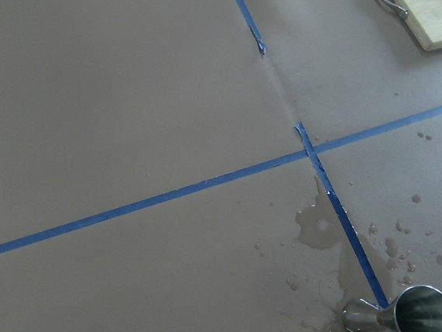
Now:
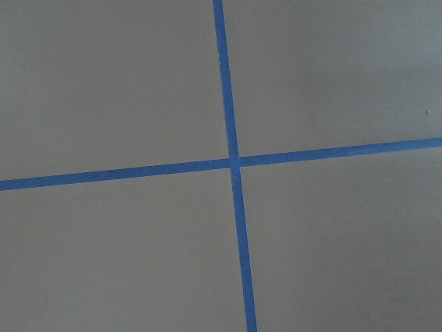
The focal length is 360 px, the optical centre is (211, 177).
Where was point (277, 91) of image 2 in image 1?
[8, 187]
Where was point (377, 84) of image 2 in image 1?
[98, 162]
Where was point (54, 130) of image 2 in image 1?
out of view
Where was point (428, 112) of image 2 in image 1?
[147, 175]
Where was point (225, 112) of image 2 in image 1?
out of view
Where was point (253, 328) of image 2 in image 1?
out of view
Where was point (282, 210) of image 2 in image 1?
[16, 295]
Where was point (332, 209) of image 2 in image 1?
[65, 283]
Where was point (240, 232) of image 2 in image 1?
out of view
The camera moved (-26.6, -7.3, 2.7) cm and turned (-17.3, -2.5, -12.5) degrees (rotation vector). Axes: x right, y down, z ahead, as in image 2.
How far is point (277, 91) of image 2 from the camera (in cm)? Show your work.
In image 1: (8, 187)
Lens distortion: small
Without the rotation = (8, 187) rotated by (17.3, 2.5, 12.5) degrees = (32, 33)
Shift in x = 32 − 277 = -245 px
Pixels from centre = 32 − 211 = -179 px
Depth = (focal length × move right − pixels from centre × move ahead) ÷ shift = (360 × (-26.6) − (-179) × 2.7) ÷ (-245) = (-9576 − (-483.3)) ÷ (-245) = -9092.7 ÷ (-245) = 37.1 cm
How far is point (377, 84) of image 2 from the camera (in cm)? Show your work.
In image 1: (98, 162)
Lens distortion: small
Without the rotation = (98, 162) rotated by (17.3, 2.5, 12.5) degrees = (126, 25)
Shift in x = 126 − 377 = -251 px
Pixels from centre = 126 − 211 = -85 px
Depth = (focal length × move right − pixels from centre × move ahead) ÷ shift = (360 × (-26.6) − (-85) × 2.7) ÷ (-251) = (-9576 − (-229.5)) ÷ (-251) = -9346.5 ÷ (-251) = 37.2 cm
